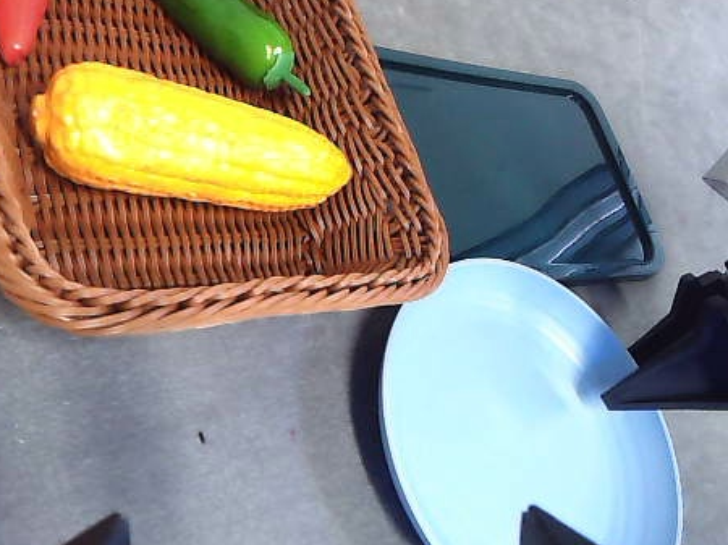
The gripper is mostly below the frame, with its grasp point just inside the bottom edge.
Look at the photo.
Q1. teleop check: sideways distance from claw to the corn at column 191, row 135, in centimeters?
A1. Left: 5.5 centimeters.

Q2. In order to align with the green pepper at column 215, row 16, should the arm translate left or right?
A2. Left.

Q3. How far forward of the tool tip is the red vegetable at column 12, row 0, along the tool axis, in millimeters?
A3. 225 millimeters.

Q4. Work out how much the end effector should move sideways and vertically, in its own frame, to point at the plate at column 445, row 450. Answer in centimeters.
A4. Right: 5.8 centimeters / down: 10.4 centimeters.

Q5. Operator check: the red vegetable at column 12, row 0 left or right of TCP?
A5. Left.

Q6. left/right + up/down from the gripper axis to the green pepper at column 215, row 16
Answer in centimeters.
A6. Left: 5.4 centimeters / up: 9.8 centimeters.

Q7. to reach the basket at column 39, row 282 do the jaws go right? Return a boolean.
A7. False

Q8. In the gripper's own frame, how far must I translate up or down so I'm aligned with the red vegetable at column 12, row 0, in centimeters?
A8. Up: 10.0 centimeters.

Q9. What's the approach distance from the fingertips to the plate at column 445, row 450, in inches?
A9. 8.8 inches.

